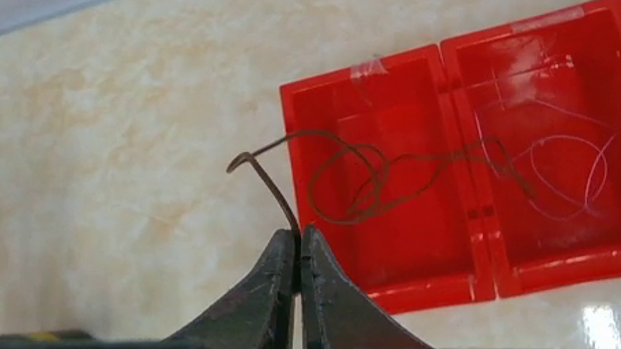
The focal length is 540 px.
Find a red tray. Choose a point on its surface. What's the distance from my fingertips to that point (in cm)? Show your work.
Where the fingertips would meet: pixel (299, 240), depth ≈ 14.9 cm
Red tray: pixel (554, 84), depth ≈ 41.9 cm
Ahead = object depth − fingertip depth = 41.9 − 14.9 = 27.0 cm
Right of the fingertips ≈ 19.4 cm
Down from the fingertips ≈ -8.6 cm
Straight-line distance = √(ahead² + right² + down²) = √(27.0² + 19.4² + (-8.6)²) = 34.3 cm
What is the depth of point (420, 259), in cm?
41.9
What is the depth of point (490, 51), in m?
0.38
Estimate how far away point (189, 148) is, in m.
0.50
